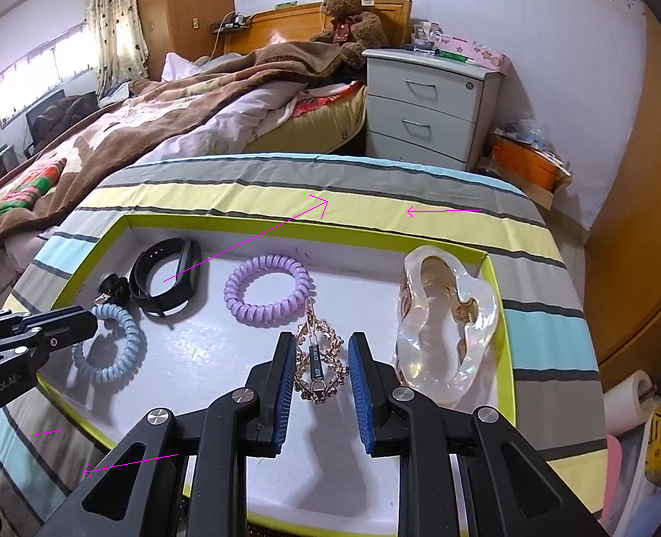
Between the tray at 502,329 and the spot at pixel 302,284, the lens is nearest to the tray at 502,329.
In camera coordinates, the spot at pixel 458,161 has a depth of 0.79m.
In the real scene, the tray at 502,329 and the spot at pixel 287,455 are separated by 0.12m, point to point.
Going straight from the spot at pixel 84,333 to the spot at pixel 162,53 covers 2.42m.
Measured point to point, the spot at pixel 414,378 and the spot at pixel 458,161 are 0.88m apart.
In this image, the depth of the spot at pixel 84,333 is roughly 0.12m.
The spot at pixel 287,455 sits 0.11m from the camera.
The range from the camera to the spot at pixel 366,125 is 0.92m.
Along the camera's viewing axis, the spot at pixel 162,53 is 1.40m out.
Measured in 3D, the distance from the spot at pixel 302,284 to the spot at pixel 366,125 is 0.93m.
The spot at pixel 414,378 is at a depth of 0.10m.
